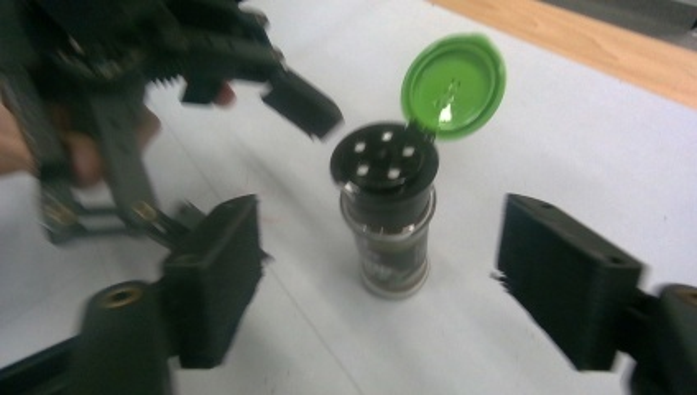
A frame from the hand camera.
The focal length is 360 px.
> i need the depth for point x=102, y=275
(in centimetres) No need to be exact.
25
> Work out how far point x=193, y=165 is from the camera's viewpoint. (in centimetres) No need to be exact.
29
> Determine whether point x=203, y=41 or point x=300, y=168 is closer to the camera.
point x=203, y=41
> At what distance from the camera does point x=23, y=208 appear? (in centimetres) No need to be exact.
29
> Is point x=295, y=214 more than 50 cm from where the picture was taken?
No.
> What's the 3D distance point x=193, y=165 to point x=23, y=208? (in centimetres) No need to be exact.
14
> I want to know how far point x=538, y=91 is from the camera. (in centimetres) No need to be exact.
28
